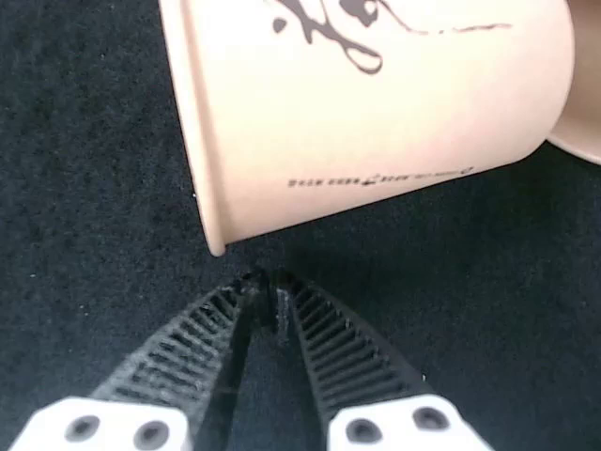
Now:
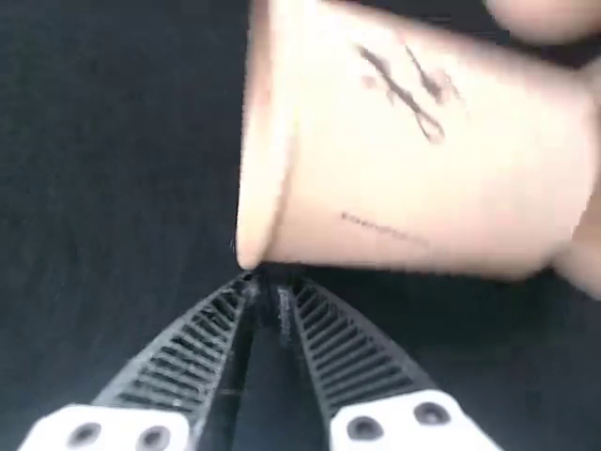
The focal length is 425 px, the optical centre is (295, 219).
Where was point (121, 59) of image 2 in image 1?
[31, 31]
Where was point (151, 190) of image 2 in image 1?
[96, 161]
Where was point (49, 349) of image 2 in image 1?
[41, 341]
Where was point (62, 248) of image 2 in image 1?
[26, 242]
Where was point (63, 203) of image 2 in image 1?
[14, 197]
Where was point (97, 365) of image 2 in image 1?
[90, 348]
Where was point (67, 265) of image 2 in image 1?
[35, 257]
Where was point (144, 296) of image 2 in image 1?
[117, 270]
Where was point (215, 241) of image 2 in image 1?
[175, 197]
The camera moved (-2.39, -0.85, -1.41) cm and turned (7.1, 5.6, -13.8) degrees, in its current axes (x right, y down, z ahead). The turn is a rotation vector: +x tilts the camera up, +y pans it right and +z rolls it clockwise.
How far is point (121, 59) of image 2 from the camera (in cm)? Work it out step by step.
Same point in image 1: (31, 31)
Lens distortion: small
Corrected for the turn = (31, 31) rotated by (-7.1, -5.6, 13.8) degrees = (35, 20)
Parallax in x = 35 - 121 = -86 px
Pixels from centre = 35 - 295 = -260 px
Depth = (focal length * move right - pixels from centre * move ahead) / parallax = (425 * (-2.39) - (-260) * (-1.41)) / (-86) = (-1015.75 - 366.6) / (-86) = -1382.35 / (-86) = 16.1 cm
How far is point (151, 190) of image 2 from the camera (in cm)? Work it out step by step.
Same point in image 1: (96, 161)
Lens distortion: small
Corrected for the turn = (96, 161) rotated by (-7.1, -5.6, 13.8) degrees = (61, 160)
Parallax in x = 61 - 151 = -90 px
Pixels from centre = 61 - 295 = -234 px
Depth = (focal length * move right - pixels from centre * move ahead) / parallax = (425 * (-2.39) - (-234) * (-1.41)) / (-90) = (-1015.75 - 329.94) / (-90) = -1345.69 / (-90) = 15.0 cm
